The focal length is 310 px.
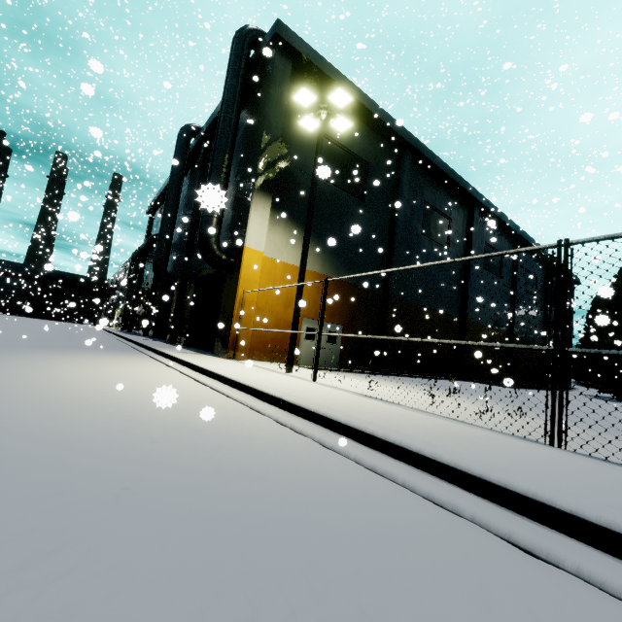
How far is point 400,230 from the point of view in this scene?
67.2 feet

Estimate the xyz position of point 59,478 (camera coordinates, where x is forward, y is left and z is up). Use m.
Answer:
(2.32, 1.87, -1.25)

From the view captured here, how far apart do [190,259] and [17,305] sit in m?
52.1

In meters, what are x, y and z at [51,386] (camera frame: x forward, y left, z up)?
(5.26, 4.38, -1.27)

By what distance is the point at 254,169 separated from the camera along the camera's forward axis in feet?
47.1

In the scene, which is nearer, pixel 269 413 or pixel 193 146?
pixel 269 413

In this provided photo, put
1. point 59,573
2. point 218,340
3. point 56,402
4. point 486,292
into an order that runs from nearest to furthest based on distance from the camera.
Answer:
1. point 59,573
2. point 56,402
3. point 218,340
4. point 486,292

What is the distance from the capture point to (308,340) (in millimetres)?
16531

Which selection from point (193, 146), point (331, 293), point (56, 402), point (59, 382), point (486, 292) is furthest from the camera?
point (486, 292)

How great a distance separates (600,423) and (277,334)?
12.0 metres

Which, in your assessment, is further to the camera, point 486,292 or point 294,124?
point 486,292

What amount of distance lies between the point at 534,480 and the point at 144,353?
1428 centimetres

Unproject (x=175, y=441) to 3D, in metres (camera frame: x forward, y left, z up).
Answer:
(3.40, 1.48, -1.43)

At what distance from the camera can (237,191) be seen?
55.8ft

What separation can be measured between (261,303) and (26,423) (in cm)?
1148

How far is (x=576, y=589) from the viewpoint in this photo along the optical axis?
1.83 m

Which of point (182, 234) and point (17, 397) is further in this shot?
point (182, 234)

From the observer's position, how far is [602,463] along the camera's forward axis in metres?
3.79

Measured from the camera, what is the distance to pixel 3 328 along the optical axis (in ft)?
61.7

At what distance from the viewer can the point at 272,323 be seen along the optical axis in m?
15.1

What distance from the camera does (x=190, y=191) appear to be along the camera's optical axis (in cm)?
2597

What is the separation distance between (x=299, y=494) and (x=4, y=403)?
13.3 ft

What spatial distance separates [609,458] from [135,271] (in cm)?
4750
